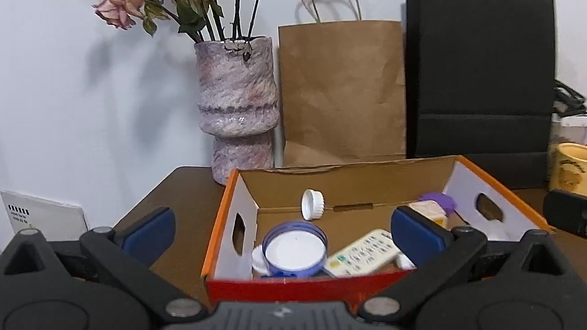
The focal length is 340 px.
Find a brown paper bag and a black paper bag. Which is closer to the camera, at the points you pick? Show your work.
Brown paper bag: at (342, 71), depth ≈ 52.7 cm
Black paper bag: at (481, 49), depth ≈ 43.9 cm
Compare the depths: 43.9 < 52.7
Closer: black paper bag
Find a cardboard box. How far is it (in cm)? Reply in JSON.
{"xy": [362, 194], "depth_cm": 46.5}
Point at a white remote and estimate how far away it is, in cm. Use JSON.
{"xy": [375, 249], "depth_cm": 33.2}
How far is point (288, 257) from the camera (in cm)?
33.0
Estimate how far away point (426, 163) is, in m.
0.45
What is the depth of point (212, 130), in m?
0.52
